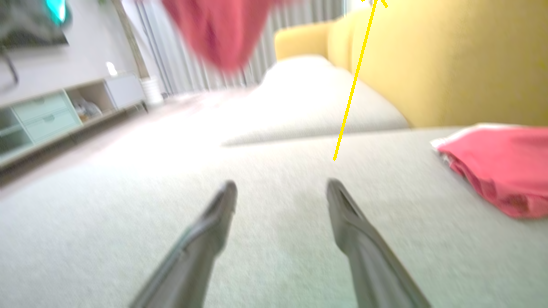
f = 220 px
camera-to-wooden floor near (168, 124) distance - 7.2 ft.
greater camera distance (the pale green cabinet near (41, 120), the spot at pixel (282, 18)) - The spot at pixel (282, 18).
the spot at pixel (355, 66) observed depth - 4.5 ft.
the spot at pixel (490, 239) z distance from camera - 0.6 ft.
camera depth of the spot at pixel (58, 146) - 7.1 ft.
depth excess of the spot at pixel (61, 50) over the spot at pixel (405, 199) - 6.5 ft.
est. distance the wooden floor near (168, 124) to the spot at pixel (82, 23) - 5.4 ft.
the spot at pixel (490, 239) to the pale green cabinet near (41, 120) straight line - 8.4 ft.
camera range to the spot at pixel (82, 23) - 8.2 ft.
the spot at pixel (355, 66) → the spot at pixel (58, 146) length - 9.0 ft.
